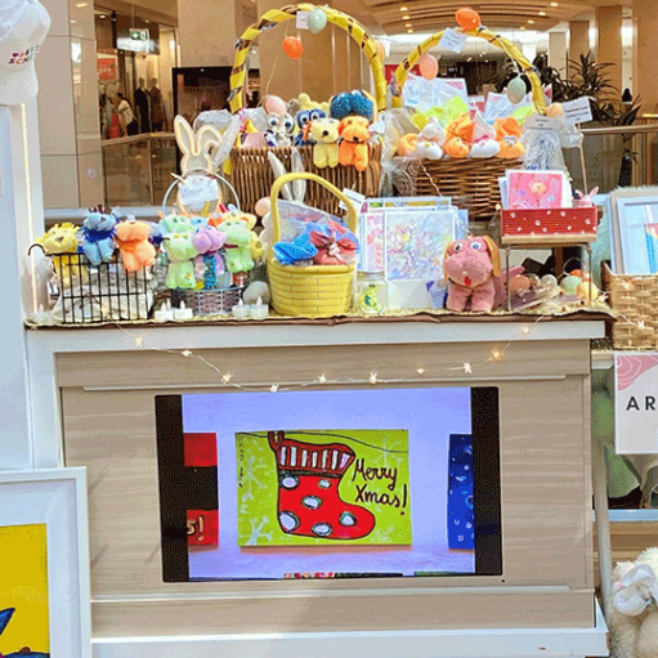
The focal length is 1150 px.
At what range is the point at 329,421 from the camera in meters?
2.40

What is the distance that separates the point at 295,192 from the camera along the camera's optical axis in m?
2.64

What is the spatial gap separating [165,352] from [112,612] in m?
0.57

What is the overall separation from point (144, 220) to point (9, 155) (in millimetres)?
332

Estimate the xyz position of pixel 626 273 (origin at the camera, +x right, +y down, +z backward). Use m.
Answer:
(0.63, -0.12, -2.39)

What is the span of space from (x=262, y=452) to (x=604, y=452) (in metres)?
0.79

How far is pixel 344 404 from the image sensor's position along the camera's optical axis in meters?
2.39

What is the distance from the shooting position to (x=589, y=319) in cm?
226

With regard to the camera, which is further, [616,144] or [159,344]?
[616,144]

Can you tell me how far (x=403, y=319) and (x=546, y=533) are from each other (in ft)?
1.76

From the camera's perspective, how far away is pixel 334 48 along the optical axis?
8.84 feet

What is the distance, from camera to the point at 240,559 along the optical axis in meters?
2.49

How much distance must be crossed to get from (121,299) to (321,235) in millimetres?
428

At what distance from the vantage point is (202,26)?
2817 millimetres

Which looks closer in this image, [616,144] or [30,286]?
[30,286]

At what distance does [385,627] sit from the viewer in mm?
2458

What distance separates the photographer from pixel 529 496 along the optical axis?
2366mm

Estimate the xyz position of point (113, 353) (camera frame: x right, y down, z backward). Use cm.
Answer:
(-43, 5, -239)

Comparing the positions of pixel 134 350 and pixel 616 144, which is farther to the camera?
pixel 616 144

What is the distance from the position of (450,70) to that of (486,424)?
34.2 inches

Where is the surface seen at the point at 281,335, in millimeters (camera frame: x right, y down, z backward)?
(-94, 12, -2337)
